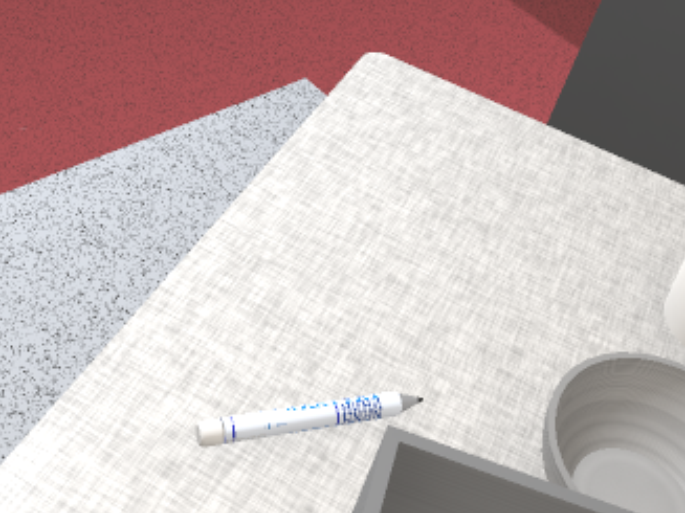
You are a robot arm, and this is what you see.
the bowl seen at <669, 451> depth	17.0 in
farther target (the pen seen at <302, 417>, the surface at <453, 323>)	the surface at <453, 323>
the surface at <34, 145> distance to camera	57.0 in
